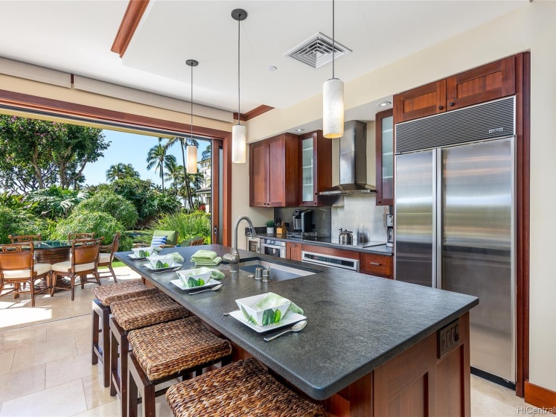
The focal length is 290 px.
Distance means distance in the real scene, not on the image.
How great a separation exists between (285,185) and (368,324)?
336 centimetres

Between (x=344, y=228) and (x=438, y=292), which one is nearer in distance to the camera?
(x=438, y=292)

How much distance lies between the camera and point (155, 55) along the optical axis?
2.64 m

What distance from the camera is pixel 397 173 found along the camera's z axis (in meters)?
2.86

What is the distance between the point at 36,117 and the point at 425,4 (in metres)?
4.33

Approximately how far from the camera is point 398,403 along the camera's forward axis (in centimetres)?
103

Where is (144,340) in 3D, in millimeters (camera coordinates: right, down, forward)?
(-661, 651, 1420)

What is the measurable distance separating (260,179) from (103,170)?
480 centimetres

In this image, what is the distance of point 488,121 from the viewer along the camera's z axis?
2256 millimetres

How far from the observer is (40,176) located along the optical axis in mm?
6470

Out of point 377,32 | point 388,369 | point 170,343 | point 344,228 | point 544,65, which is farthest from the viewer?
point 344,228

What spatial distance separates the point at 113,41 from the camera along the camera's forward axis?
269 centimetres

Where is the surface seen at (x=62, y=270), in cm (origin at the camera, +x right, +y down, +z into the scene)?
(-318, 92, 423)

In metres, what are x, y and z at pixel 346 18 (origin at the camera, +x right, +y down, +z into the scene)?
(0.50, -1.39, 2.15)

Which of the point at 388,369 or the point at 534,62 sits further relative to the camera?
the point at 534,62

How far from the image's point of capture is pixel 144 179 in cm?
771

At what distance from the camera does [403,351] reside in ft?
3.12

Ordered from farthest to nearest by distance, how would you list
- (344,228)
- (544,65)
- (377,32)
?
(344,228), (377,32), (544,65)

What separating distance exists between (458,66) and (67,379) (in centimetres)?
398

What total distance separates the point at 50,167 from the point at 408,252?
25.3 ft

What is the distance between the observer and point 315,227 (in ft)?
15.2

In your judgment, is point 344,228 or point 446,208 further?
point 344,228

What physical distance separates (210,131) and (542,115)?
155 inches
